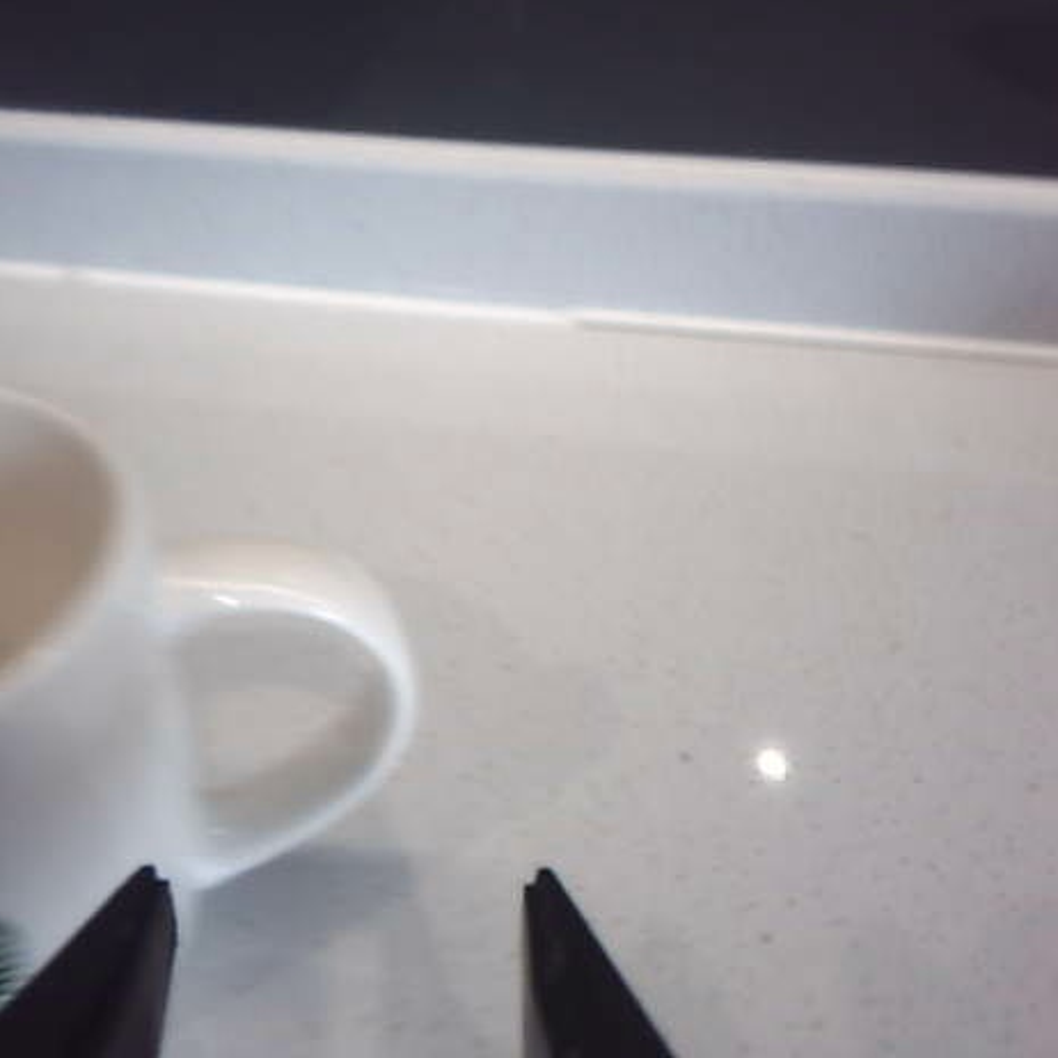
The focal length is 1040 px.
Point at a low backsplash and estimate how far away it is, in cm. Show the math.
Position in the image: (438, 214)
Opposite edges: (432, 303), (445, 145)
Span in the image = √((445 - 432)² + (303 - 145)²) = 159 px
True span ≈ 5.6 cm
Distance = focal length × true span / span in the image = 1040 × 5.6 / 159 = 36.6 cm
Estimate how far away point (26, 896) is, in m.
0.140
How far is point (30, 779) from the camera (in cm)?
13.2
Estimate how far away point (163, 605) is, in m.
0.150
